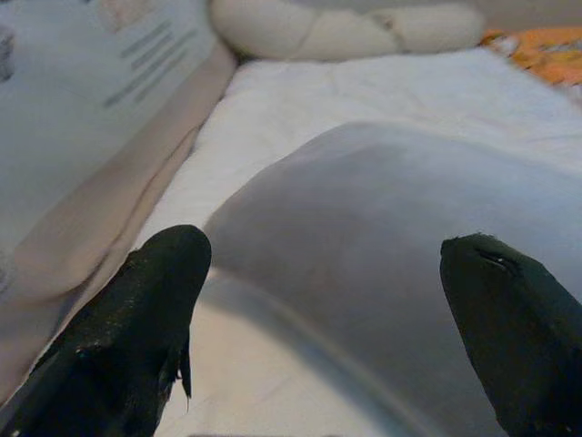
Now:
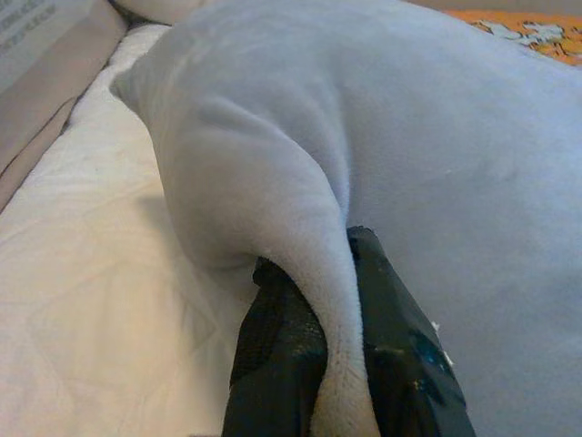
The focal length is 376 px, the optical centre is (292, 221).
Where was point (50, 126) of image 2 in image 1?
[180, 150]
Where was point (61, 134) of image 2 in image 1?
[188, 156]
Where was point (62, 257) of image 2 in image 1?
hidden
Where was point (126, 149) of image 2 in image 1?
[243, 170]
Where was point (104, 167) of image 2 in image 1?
[225, 185]
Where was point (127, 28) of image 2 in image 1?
[237, 64]
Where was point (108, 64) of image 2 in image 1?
[223, 97]
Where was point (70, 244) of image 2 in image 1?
hidden
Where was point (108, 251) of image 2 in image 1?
hidden
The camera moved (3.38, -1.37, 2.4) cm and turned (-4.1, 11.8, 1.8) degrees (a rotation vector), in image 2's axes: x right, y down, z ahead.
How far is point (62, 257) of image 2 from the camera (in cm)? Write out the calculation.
In image 1: hidden, so can't triangulate
Depth by eye ≈ 35.4 cm
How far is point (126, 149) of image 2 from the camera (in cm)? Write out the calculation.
In image 1: (243, 170)
Lens distortion: small
Corrected for the turn = (243, 170) rotated by (4.1, -11.8, -1.8) degrees = (158, 142)
Disparity in x = 158 - 126 = 32 px
Pixels from centre = 158 - 292 = -134 px
Depth = (focal length * move right - pixels from centre * move ahead) / disparity = (376 * 3.38 - (-134) * 2.4) / 32 = (1270.88 - (-321.6)) / 32 = 1592.48 / 32 = 49.8 cm
